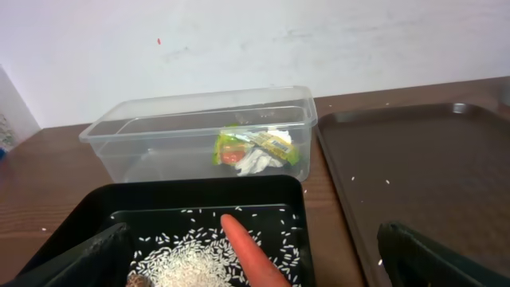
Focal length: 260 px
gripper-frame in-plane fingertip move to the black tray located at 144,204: 151 millimetres left, 154 millimetres down
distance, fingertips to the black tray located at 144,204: 297 millimetres
